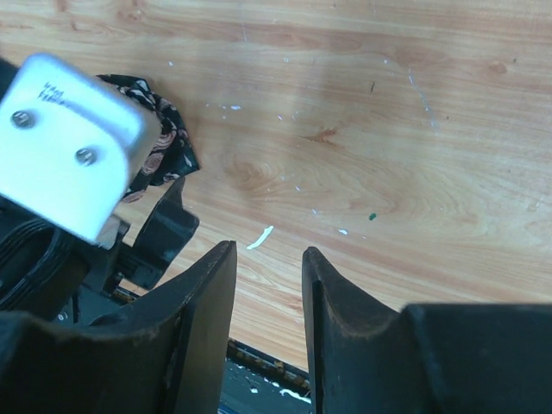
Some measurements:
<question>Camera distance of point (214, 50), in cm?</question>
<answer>28.3 centimetres</answer>
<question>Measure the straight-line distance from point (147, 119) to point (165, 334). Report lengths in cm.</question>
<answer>7.9 centimetres</answer>
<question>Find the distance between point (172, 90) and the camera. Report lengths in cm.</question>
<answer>30.9 centimetres</answer>
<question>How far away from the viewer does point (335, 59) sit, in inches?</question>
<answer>9.7 inches</answer>
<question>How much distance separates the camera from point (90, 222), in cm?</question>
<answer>11.5 centimetres</answer>
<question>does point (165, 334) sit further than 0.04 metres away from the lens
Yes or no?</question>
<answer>yes</answer>
